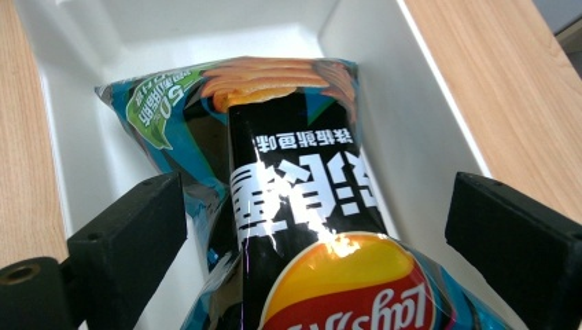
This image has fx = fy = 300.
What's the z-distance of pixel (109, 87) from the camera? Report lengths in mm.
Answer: 160 mm
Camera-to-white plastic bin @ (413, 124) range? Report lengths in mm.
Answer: 186 mm
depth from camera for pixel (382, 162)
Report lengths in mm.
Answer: 222 mm
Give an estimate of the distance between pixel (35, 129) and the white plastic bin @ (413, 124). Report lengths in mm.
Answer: 235 mm
